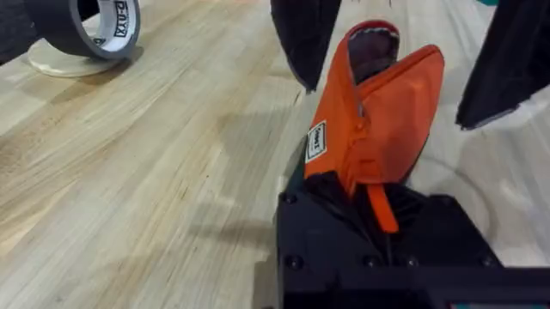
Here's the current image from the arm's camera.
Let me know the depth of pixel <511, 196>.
11.3 inches.

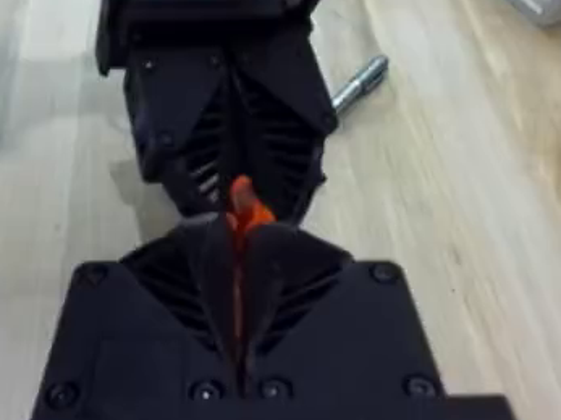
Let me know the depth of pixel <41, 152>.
14.1 inches.

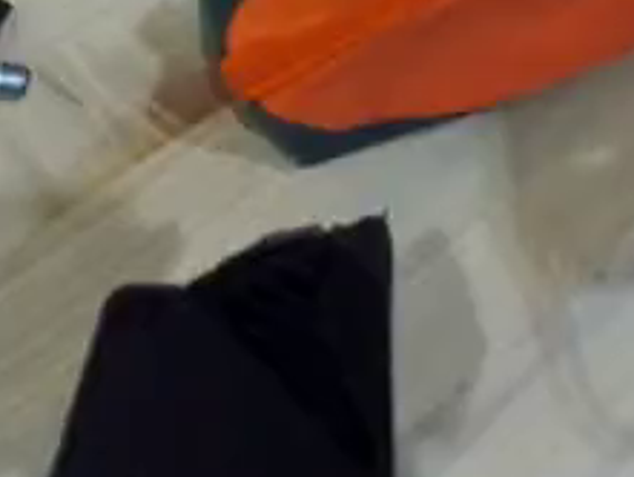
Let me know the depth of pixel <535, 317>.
16.3 inches.

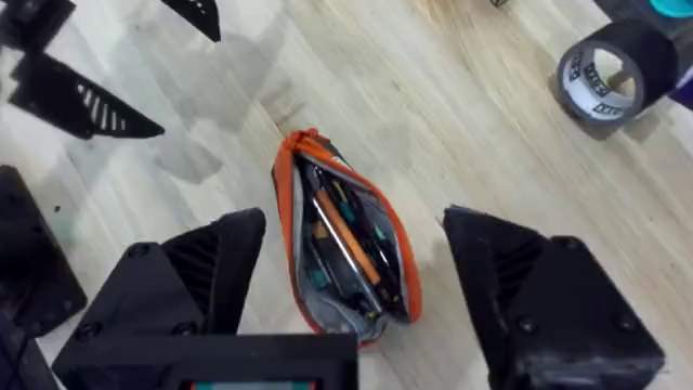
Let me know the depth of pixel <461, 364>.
16.6 inches.

